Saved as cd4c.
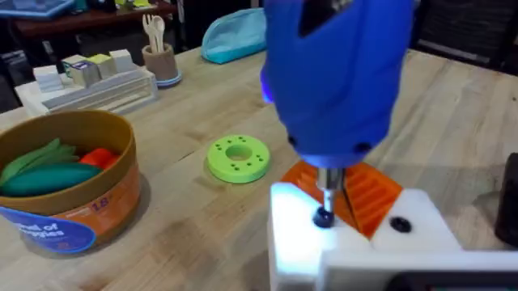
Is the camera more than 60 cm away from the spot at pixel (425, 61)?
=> Yes.
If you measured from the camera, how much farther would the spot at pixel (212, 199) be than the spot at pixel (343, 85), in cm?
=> 28.7 cm.
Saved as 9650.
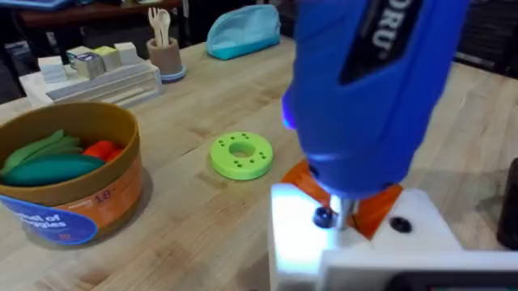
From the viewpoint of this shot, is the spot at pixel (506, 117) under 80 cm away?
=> Yes.
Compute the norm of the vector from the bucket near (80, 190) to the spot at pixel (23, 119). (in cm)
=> 12.8 cm.
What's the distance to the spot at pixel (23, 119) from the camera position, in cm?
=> 30.9 cm.
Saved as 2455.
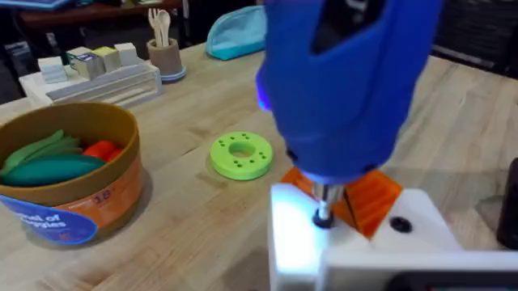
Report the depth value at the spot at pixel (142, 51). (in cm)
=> 274.5 cm.
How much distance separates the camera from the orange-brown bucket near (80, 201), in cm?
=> 26.0 cm.
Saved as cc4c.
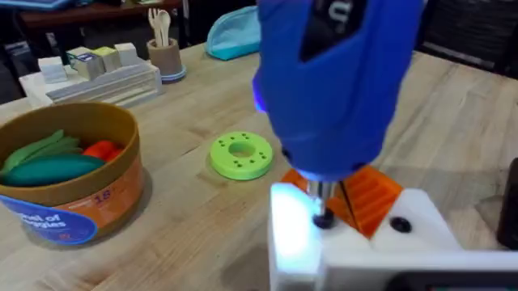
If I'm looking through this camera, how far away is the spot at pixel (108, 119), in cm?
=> 34.6 cm.
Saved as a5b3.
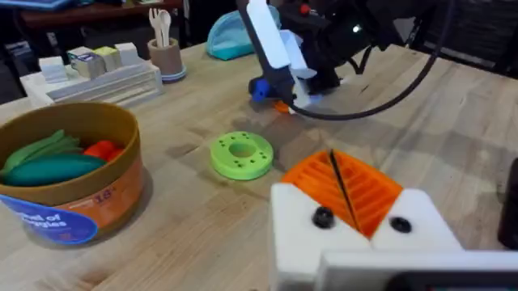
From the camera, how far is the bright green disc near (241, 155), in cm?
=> 43.0 cm.
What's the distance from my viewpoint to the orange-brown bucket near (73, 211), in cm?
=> 26.3 cm.
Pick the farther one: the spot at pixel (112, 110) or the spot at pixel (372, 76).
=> The spot at pixel (372, 76).
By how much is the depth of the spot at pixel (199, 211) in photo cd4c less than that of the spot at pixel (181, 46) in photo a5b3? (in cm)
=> 247.5 cm.
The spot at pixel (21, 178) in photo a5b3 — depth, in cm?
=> 25.4 cm.
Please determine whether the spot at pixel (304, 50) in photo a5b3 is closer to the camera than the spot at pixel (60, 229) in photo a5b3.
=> No.
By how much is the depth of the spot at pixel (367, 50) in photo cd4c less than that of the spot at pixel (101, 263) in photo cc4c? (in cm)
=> 21.2 cm.
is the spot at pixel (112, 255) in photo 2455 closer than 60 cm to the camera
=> Yes.
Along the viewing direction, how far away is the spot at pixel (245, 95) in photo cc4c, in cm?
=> 57.2 cm.
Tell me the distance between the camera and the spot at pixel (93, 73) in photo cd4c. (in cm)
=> 48.0 cm.
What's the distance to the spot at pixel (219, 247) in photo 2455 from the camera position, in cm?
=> 31.6 cm.
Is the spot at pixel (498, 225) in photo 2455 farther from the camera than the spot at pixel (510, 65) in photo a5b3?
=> No.
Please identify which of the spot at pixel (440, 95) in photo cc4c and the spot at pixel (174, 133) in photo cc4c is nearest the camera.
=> The spot at pixel (174, 133) in photo cc4c.
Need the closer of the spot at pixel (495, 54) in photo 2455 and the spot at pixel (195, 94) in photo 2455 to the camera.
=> The spot at pixel (195, 94) in photo 2455.
